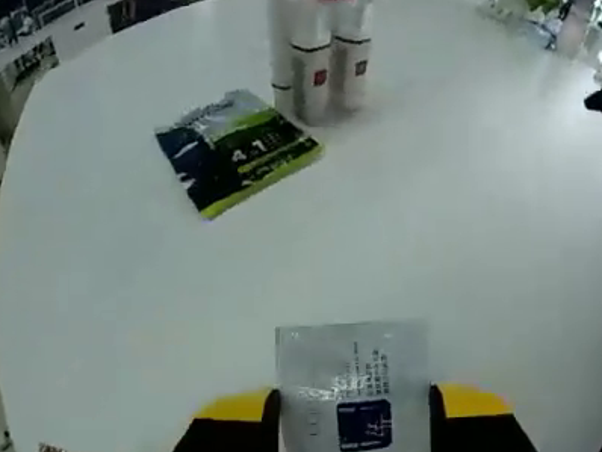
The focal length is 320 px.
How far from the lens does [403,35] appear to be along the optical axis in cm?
48.4

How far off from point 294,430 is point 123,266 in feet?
0.583

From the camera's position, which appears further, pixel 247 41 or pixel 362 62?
pixel 247 41

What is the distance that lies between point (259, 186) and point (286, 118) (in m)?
0.092

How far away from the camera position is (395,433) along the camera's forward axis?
9.7 cm

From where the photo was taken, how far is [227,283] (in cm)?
20.5

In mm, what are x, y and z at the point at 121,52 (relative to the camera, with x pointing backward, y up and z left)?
(-529, 368, 395)

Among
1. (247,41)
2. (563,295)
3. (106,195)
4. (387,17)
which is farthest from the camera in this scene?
(387,17)

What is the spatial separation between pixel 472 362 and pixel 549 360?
0.205 ft

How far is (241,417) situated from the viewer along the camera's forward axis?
83mm

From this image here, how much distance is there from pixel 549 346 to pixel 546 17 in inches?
40.17

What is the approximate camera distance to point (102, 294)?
20.3 centimetres

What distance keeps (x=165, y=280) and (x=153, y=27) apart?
716 millimetres

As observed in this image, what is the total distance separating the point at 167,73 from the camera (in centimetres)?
41.2

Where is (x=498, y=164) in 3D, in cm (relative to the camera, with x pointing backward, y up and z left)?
(-26.6, 6.4, -19.1)

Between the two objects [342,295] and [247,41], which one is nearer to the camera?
[342,295]

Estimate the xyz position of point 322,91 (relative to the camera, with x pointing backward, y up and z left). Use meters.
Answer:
(-0.277, 0.124, -0.017)

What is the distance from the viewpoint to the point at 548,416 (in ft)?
0.422

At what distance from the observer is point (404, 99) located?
333 mm

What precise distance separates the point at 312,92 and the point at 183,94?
0.186 m

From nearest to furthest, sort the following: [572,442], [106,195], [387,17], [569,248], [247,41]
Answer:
1. [572,442]
2. [569,248]
3. [106,195]
4. [247,41]
5. [387,17]

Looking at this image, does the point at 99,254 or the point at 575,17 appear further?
the point at 575,17

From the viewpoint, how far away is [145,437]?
0.473 feet
